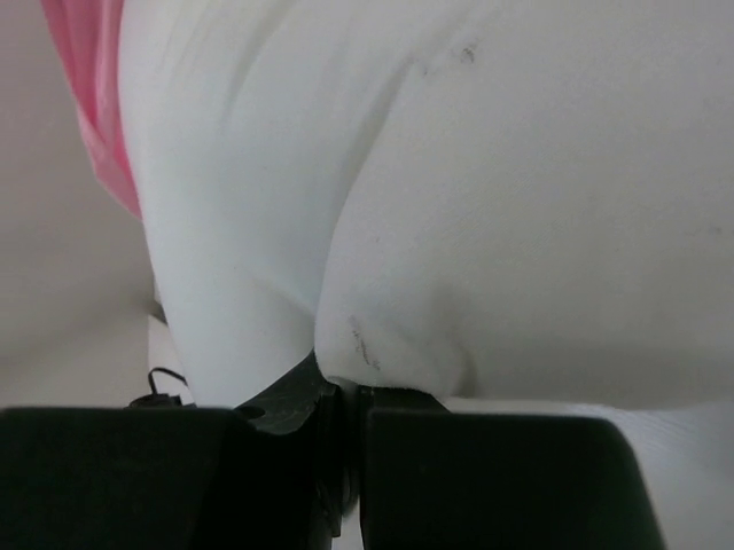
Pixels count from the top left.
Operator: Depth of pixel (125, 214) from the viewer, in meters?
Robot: 0.697 m.
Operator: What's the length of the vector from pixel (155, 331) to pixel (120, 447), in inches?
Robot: 30.8 in.
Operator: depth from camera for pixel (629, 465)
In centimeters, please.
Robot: 3.1 cm.
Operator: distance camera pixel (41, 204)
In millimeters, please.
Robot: 618 mm.
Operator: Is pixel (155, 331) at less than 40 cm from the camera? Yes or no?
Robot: No.
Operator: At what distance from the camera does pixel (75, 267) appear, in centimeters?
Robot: 66.3 cm.
